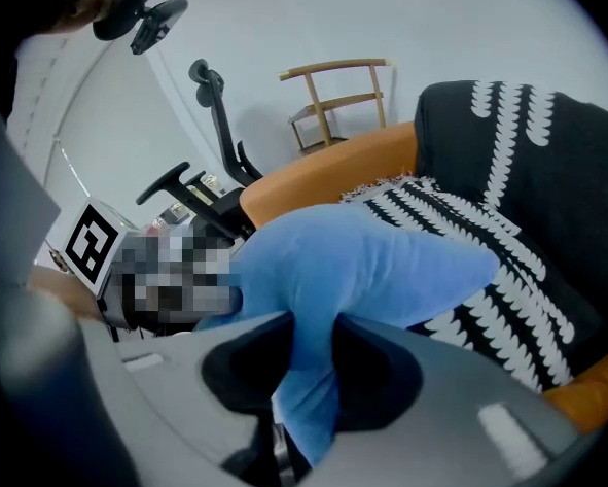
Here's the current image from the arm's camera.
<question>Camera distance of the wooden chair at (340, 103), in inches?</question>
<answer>15.7</answer>
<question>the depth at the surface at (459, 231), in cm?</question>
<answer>21.6</answer>
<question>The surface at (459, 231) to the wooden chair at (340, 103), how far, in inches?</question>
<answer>19.8</answer>
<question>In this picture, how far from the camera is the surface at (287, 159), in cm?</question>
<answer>108.9</answer>
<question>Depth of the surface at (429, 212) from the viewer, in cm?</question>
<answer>28.8</answer>
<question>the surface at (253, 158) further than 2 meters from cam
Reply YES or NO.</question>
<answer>NO.</answer>
